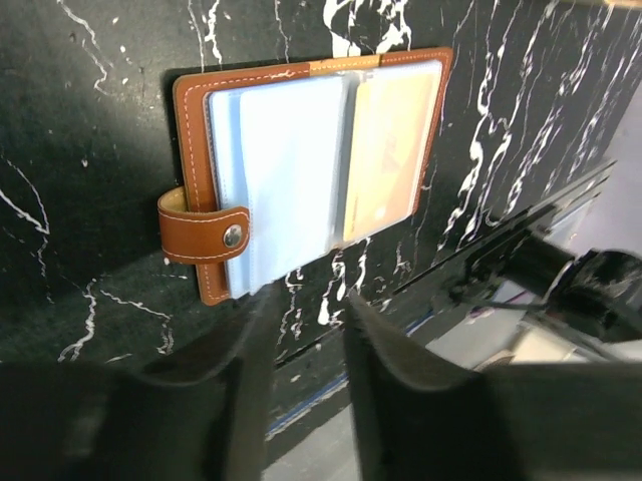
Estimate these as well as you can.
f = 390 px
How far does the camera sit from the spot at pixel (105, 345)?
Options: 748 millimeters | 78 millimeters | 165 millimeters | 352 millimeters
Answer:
165 millimeters
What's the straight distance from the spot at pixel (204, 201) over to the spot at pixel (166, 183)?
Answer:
16 millimeters.
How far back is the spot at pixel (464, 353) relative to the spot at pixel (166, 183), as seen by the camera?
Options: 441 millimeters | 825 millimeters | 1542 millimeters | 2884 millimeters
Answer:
441 millimeters
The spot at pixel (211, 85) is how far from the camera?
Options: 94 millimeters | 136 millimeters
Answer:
136 millimeters
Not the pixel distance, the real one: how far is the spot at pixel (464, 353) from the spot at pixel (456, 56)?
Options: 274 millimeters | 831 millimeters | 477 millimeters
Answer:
477 millimeters
